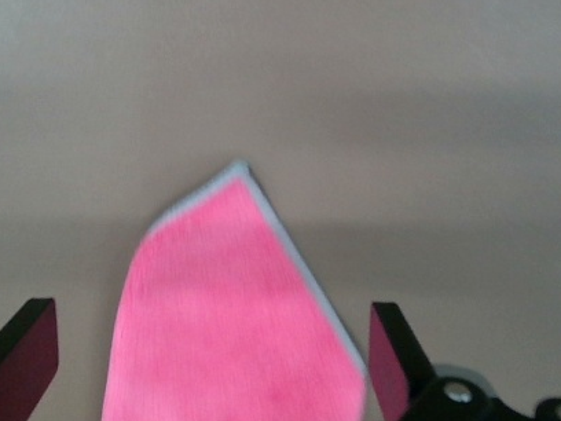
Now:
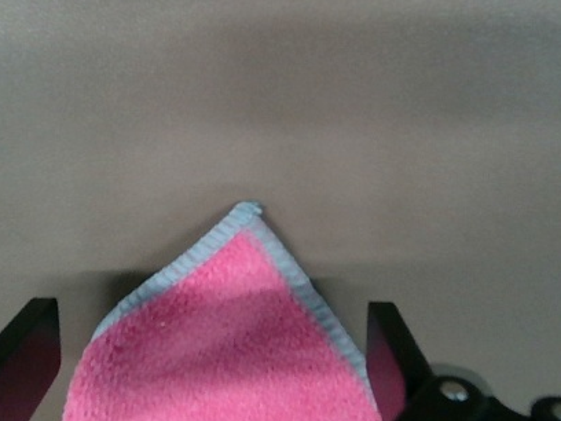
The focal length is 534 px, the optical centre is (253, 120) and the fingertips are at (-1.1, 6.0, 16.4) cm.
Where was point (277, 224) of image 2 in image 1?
[261, 182]
